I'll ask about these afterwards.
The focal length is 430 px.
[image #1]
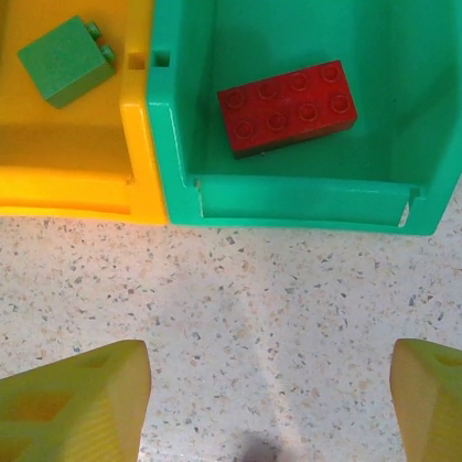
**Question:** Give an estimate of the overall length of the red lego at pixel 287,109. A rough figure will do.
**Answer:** I make the red lego at pixel 287,109 about 0.06 m.

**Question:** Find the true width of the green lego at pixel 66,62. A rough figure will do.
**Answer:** That'd be about 0.04 m.

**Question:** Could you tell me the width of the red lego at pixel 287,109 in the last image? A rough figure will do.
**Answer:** 0.03 m, roughly.

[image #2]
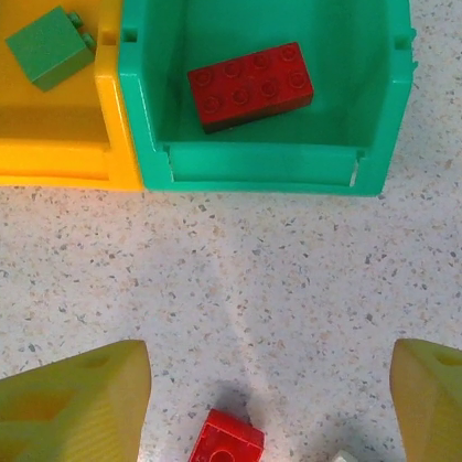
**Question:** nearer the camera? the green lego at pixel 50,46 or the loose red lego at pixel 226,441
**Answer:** The nearer one is the loose red lego.

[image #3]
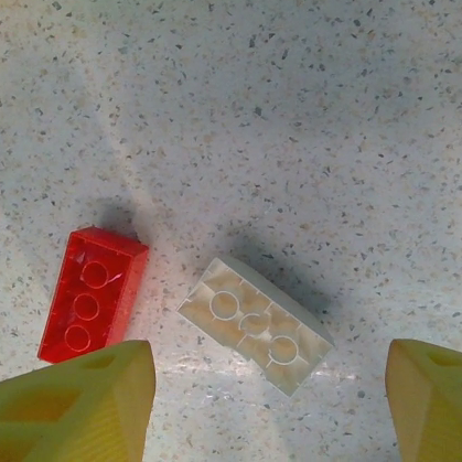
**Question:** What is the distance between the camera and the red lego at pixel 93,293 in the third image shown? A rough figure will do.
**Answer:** Estimated at 0.20 m.

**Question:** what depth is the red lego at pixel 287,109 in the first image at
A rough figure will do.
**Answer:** Somewhere near 0.21 m.

